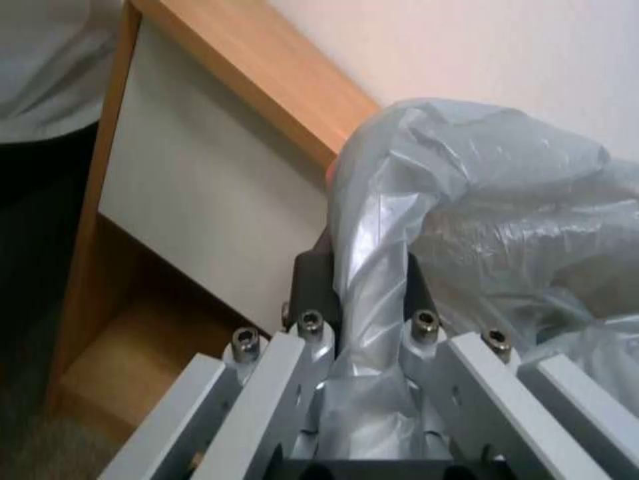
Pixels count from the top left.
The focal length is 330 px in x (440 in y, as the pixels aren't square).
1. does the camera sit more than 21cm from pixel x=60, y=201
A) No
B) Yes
B) Yes
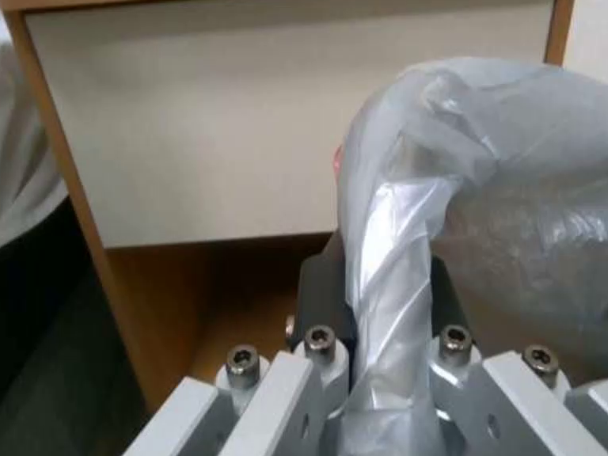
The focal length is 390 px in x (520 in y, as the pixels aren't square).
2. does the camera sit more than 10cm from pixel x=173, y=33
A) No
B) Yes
B) Yes
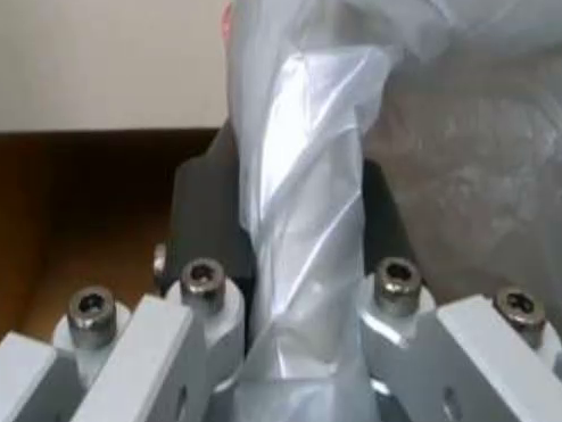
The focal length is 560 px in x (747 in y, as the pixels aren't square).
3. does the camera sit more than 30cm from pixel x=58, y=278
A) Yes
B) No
A) Yes
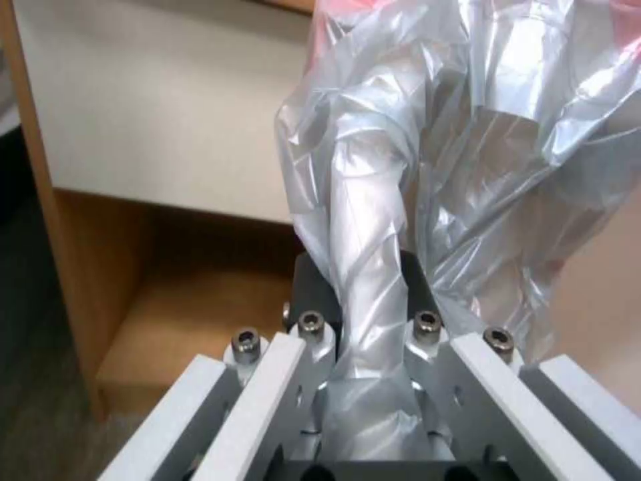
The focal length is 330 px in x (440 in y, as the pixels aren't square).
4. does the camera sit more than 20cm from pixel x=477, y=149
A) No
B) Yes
A) No
